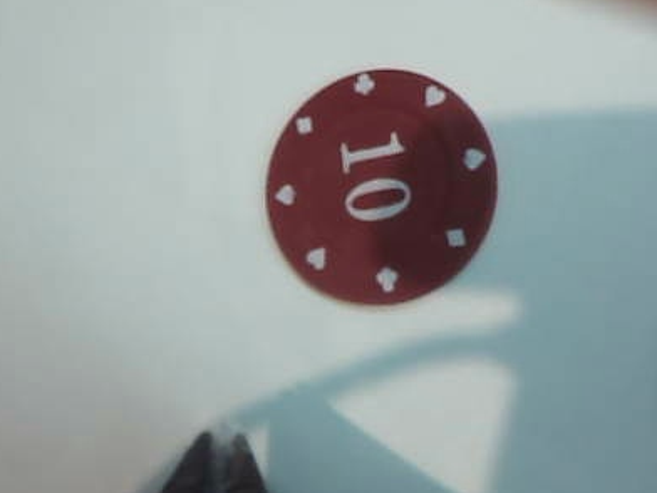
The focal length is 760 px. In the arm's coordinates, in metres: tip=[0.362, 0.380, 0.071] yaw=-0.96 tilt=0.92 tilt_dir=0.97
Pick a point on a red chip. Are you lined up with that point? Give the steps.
Red chip: at (382, 185)
Spot straight below the gripper: (313, 423)
Gap right in the picture ≈ 0.013 m
Gap up in the picture ≈ 0.037 m
Picture right, in the arm's axes = (cos(yaw), sin(yaw)) = (cos(-0.96), sin(-0.96)) = (0.574, -0.819)
Picture up, in the arm's axes = (-sin(yaw), cos(yaw)) = (0.819, 0.574)
Move = gap right · picture right + gap up · picture up = 0.013 · (0.574, -0.819) + 0.037 · (0.819, 0.574) = (0.038, 0.011) m
Target = tip + move = (0.362, 0.380) + (0.038, 0.011) = (0.400, 0.391) m
Distance to move = √(0.038² + 0.011²) = 0.040 m
Lined up (within 0.02 m)? 0.040 ≥ 0.02, so no
